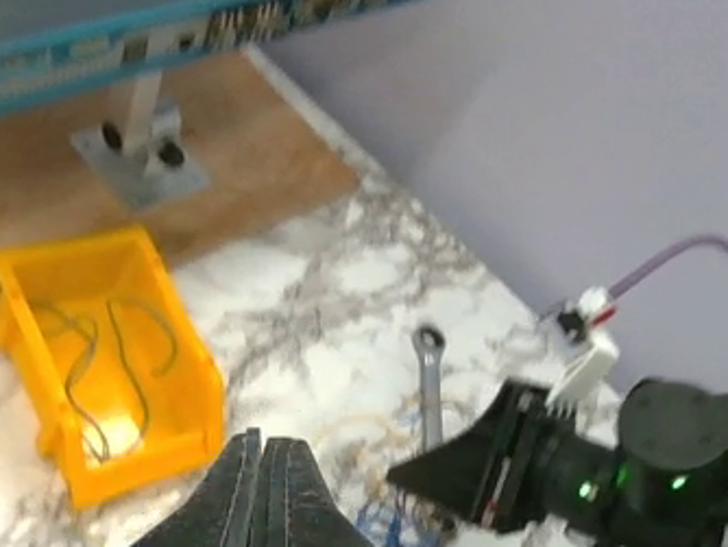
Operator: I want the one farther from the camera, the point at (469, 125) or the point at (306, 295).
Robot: the point at (469, 125)
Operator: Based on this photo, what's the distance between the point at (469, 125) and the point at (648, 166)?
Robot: 192 mm
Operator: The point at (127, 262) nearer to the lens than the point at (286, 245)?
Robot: yep
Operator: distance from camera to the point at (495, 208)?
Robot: 952 mm
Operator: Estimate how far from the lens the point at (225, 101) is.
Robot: 916 mm
